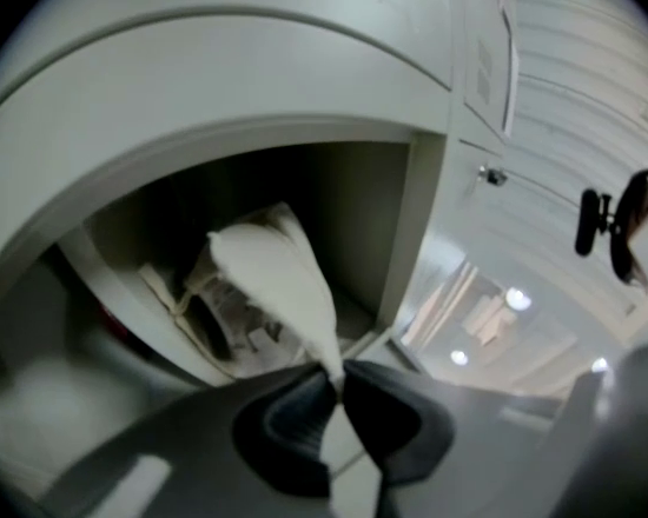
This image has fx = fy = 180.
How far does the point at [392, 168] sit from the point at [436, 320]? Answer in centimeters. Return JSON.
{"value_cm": 553.6}
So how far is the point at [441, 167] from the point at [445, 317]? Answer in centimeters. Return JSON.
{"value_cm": 542.8}
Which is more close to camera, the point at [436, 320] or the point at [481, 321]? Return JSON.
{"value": "point at [481, 321]"}
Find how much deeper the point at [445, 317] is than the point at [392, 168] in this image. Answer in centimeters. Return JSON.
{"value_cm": 395.9}
